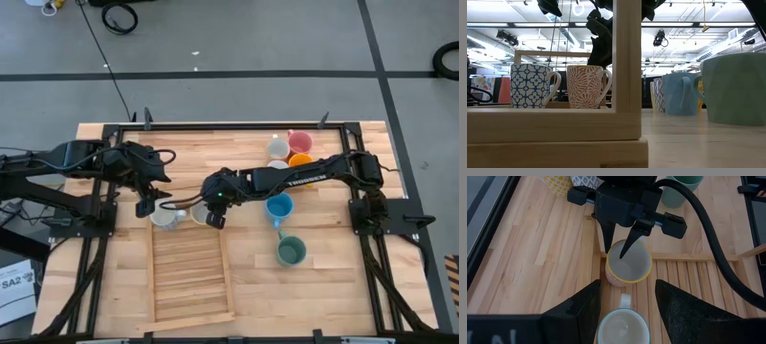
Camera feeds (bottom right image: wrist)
how far do the fingers have to go forward to get to the blue-patterned mug at (623, 325)
Roughly is fine.
About 10 cm.
